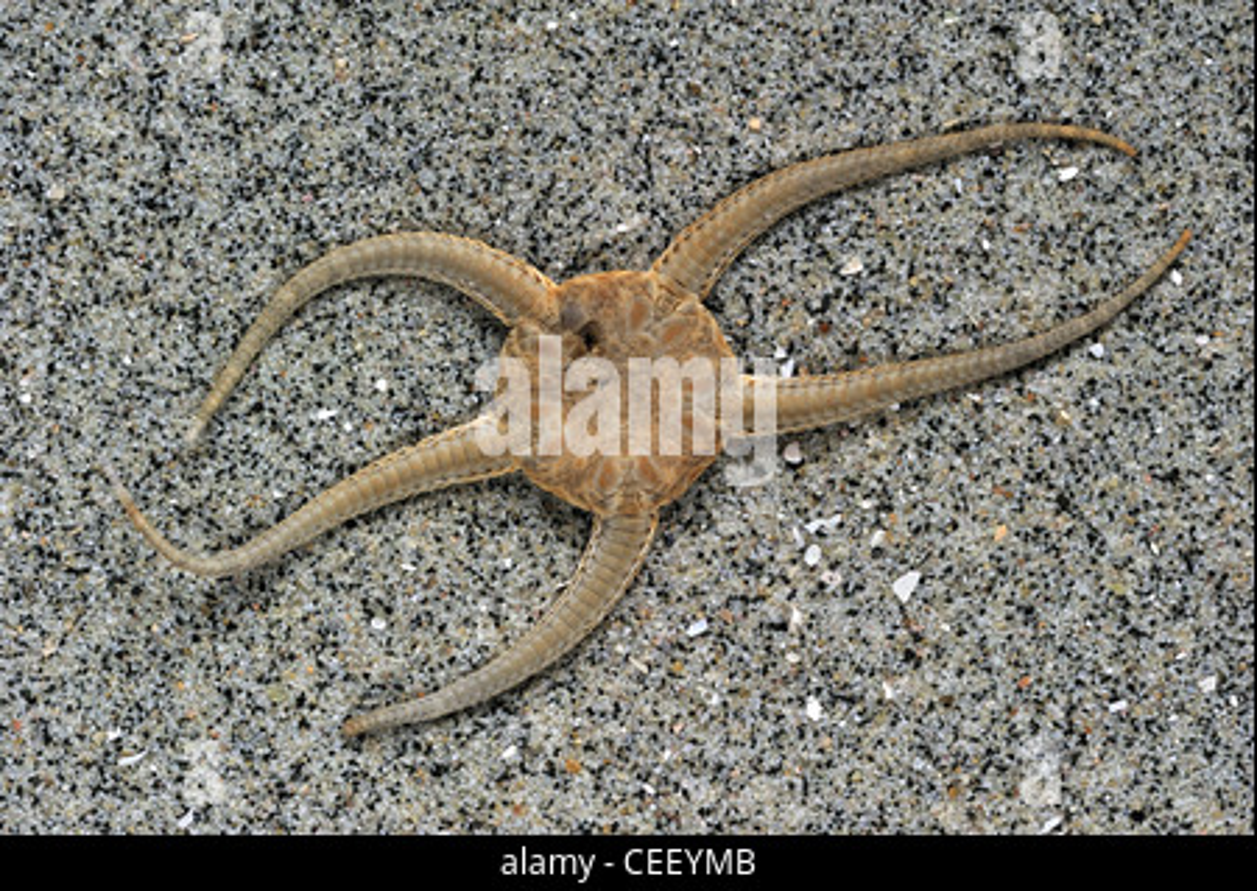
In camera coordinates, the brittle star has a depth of 6 in.
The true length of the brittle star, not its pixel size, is 4 in.
